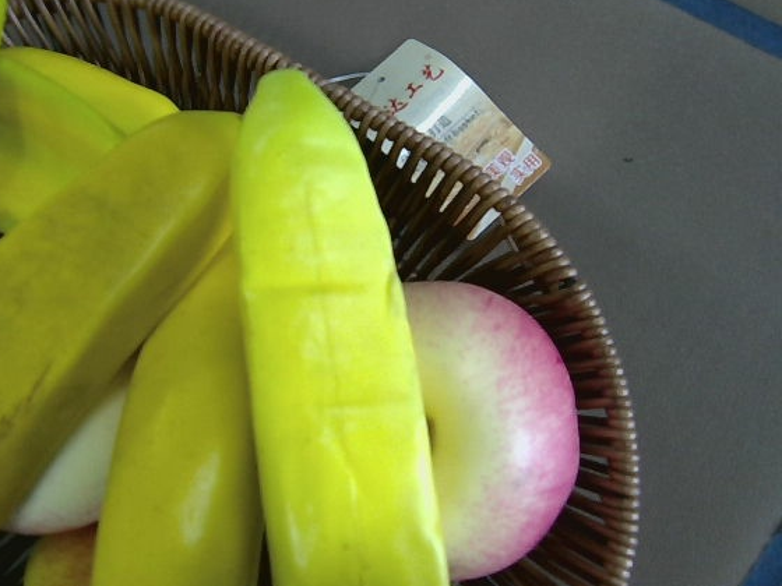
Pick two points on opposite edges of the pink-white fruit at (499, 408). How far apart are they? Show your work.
Real size: about 6.9 cm
Edges: (480, 287), (523, 556)
Size in pixels = sqrt((523 - 480)^2 + (556 - 287)^2) = 272 px
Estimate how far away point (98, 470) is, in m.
0.18
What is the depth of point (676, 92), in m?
0.22
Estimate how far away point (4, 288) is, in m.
0.15
